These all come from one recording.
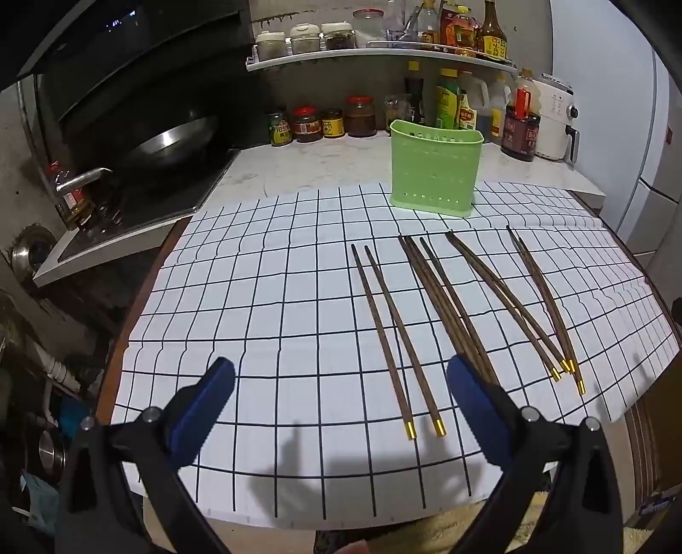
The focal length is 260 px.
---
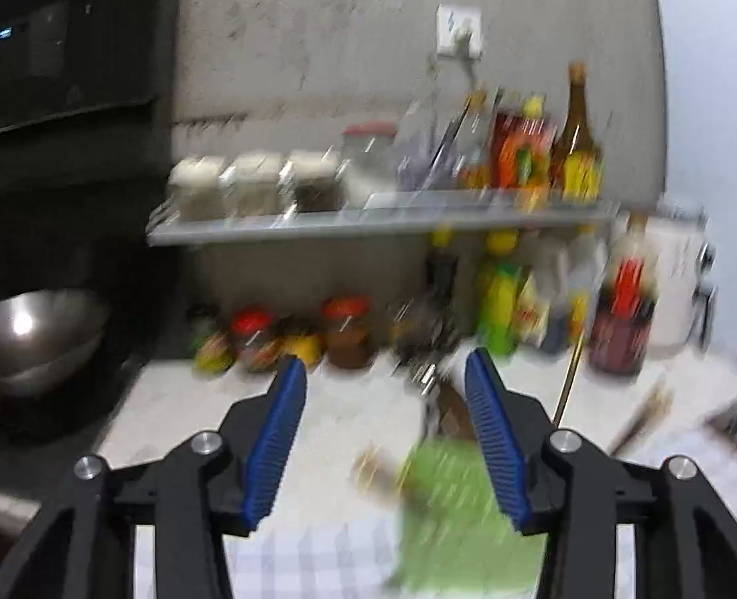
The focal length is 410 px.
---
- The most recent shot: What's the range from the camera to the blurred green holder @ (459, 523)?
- About 27.3 cm
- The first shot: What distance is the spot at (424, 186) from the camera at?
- About 37.7 cm
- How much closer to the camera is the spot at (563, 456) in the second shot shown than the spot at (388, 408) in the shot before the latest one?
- 13.9 cm
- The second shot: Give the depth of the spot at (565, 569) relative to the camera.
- About 4.9 cm
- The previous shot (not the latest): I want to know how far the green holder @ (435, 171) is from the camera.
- About 35.0 cm
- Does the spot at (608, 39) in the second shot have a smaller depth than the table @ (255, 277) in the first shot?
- No
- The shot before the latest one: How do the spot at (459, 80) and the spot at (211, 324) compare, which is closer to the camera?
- The spot at (211, 324)
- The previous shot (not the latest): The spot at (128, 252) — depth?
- About 52.6 cm
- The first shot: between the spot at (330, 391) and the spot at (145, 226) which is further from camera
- The spot at (145, 226)
